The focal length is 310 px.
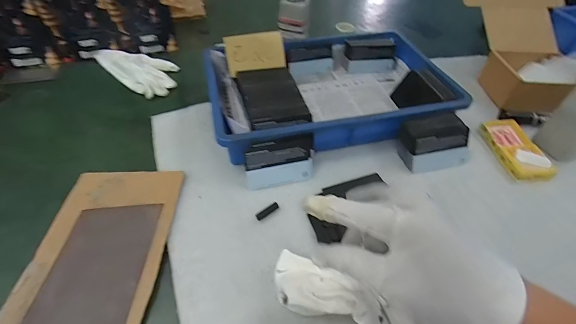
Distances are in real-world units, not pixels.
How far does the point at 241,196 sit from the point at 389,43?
387mm

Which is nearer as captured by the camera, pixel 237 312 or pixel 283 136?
pixel 237 312

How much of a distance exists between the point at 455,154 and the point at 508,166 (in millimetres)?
73

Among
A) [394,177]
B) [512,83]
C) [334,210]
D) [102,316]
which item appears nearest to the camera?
[334,210]

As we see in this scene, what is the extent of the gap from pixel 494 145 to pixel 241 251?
1.314 ft

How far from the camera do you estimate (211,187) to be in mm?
415

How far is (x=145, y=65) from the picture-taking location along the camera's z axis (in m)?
0.584

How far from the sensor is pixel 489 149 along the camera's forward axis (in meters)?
0.468

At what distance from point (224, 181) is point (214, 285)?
0.138 meters

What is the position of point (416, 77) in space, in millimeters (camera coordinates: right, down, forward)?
(206, -136, 503)

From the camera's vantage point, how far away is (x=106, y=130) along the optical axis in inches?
19.06

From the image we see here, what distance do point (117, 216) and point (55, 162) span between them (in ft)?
0.493

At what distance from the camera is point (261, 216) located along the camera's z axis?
1.248 ft

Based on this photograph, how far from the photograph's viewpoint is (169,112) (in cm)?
51.8

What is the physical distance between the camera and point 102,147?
1.502 ft

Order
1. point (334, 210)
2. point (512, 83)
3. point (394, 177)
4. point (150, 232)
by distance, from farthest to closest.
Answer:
point (512, 83), point (394, 177), point (150, 232), point (334, 210)

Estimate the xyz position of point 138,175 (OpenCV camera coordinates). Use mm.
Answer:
(-199, 18, 418)

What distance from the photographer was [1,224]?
14.49 inches

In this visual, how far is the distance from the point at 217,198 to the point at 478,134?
40.4 centimetres

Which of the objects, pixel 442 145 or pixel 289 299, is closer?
pixel 289 299

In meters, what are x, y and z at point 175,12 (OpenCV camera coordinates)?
(-0.266, -0.353, 0.740)

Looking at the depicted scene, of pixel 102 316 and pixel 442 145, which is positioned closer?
pixel 102 316

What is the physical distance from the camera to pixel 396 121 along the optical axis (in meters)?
0.431
